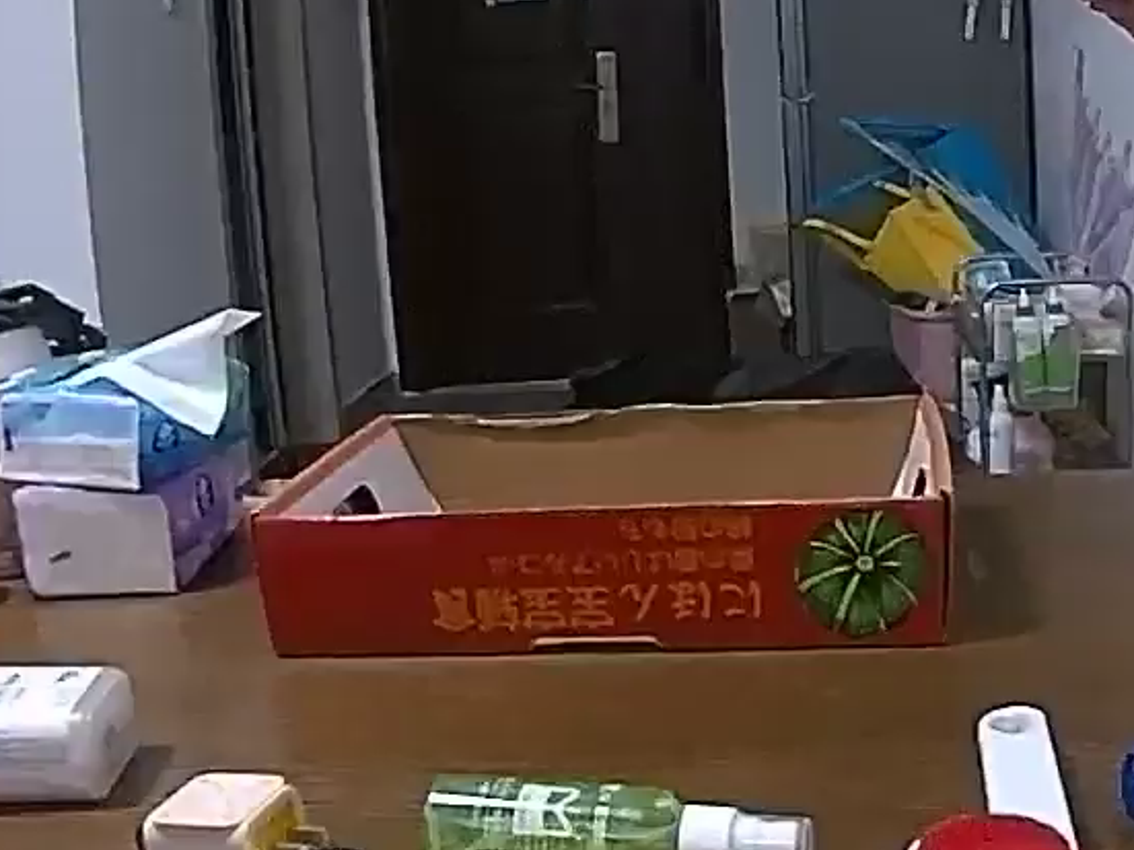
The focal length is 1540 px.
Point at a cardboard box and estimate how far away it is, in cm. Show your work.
Pixel: (781, 523)
Endpoints: (252, 545), (951, 519)
Size in pixels = sqrt((951 - 252)^2 + (545 - 519)^2) = 699 px
Actual size: about 32.4 cm
Distance = focal length * actual size / size in pixels = 1540 * 32.4 / 699 = 71.4 cm
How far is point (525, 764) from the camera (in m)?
0.596
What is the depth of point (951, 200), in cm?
289.9
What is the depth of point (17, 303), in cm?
85.8
